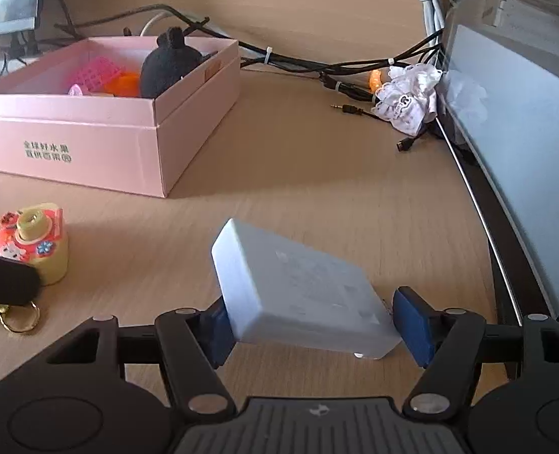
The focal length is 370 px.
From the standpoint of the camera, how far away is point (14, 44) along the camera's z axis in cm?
46.9

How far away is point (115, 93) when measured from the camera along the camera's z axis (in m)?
0.342

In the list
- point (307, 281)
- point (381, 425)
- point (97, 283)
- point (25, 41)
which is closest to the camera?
point (381, 425)

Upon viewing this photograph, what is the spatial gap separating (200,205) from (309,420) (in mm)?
202

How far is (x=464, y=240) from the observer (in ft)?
0.760

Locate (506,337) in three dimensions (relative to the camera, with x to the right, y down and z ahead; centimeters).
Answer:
(5.4, 2.8, 7.7)

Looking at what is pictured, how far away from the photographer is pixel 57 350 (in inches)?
2.82

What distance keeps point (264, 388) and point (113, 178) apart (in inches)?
6.81

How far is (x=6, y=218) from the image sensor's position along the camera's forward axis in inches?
7.23

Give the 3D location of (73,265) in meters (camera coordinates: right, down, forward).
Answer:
(-0.118, 0.023, 0.193)

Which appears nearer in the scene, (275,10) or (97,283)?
(97,283)

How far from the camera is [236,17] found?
0.448m

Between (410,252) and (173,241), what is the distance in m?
0.141

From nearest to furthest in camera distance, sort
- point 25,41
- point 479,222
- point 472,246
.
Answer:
point 472,246 < point 479,222 < point 25,41

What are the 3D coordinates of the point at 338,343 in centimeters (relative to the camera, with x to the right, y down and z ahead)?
(1.9, 3.9, 12.0)

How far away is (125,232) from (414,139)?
268 millimetres

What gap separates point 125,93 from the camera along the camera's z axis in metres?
0.347

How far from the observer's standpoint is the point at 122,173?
23.7 cm

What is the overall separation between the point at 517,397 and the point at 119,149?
240 millimetres

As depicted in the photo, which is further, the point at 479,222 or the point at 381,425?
the point at 479,222

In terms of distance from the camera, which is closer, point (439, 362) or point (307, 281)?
point (439, 362)

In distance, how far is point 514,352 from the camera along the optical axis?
75mm

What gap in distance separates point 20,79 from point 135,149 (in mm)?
194
